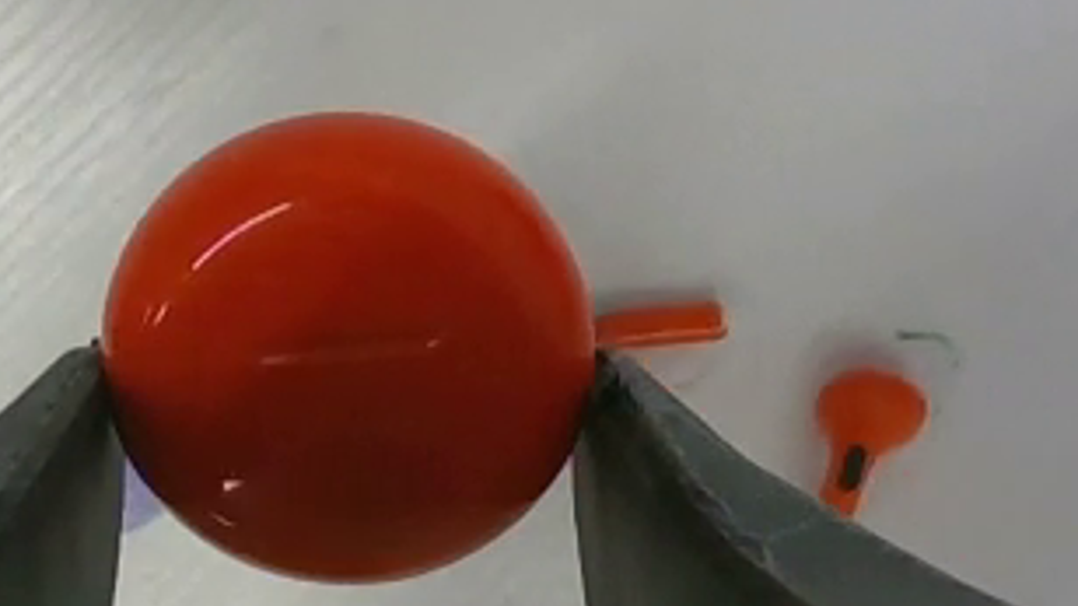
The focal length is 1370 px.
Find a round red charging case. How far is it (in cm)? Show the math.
Pixel: (348, 348)
Opposite edges: (106, 348), (593, 348)
Size in pixels = 593 - 106 = 487 px
True size ~ 4.7 cm
Depth = focal length * true size / size in pixels = 1370 * 4.7 / 487 = 13.2 cm
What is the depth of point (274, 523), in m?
0.134
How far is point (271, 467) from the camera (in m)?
0.130
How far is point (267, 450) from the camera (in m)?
0.130
